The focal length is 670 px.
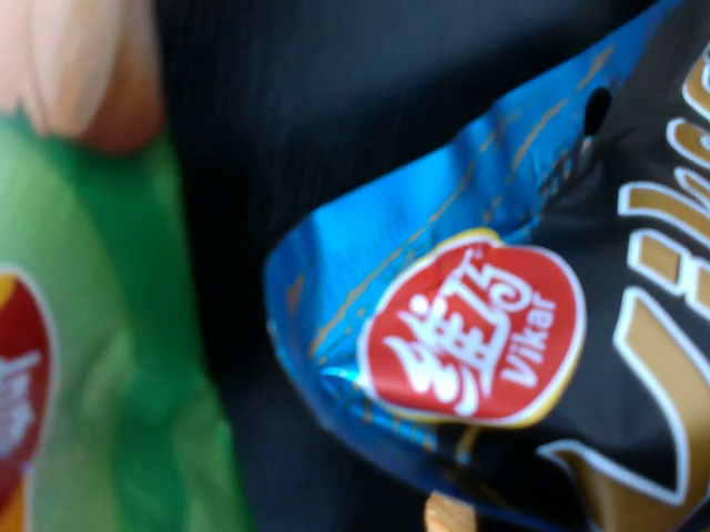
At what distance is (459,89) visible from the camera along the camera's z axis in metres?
0.162

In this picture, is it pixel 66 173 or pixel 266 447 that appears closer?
pixel 66 173

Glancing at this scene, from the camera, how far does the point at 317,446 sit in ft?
0.530

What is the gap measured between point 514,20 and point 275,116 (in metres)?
0.066

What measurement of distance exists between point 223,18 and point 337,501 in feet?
0.376

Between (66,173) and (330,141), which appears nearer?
(66,173)

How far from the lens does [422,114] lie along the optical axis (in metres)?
0.158

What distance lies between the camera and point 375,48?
15.2 cm

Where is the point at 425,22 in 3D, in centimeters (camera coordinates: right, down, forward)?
(1.7, -5.9, 15.6)

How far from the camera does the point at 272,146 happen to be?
14.4 cm

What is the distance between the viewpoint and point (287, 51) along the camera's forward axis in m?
0.142

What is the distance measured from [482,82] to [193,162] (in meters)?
0.073

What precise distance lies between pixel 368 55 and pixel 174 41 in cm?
4.3

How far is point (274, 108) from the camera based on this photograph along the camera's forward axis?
142mm

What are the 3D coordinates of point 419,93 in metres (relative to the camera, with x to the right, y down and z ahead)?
(0.016, -0.043, 0.157)

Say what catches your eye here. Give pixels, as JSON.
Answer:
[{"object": "green bag", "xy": [101, 366]}]

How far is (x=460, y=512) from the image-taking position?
0.082 m

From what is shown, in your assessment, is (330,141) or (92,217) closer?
(92,217)
